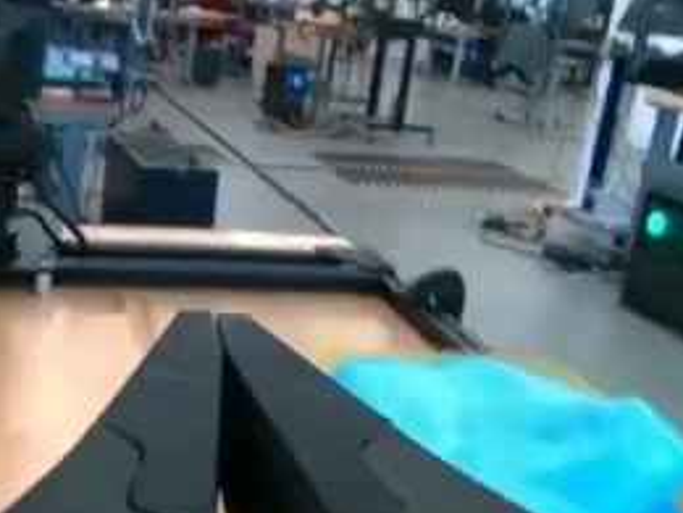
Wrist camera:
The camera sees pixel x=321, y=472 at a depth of 2.7 in.
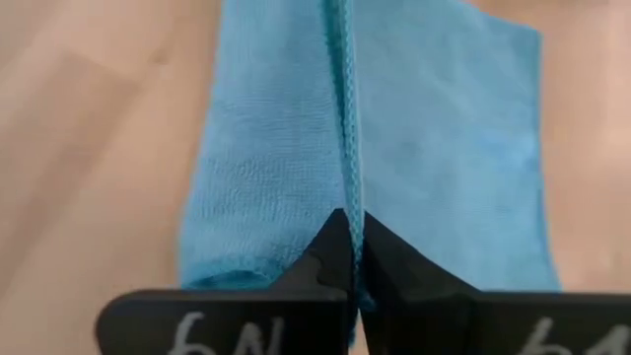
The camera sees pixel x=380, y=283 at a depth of 2.7 in.
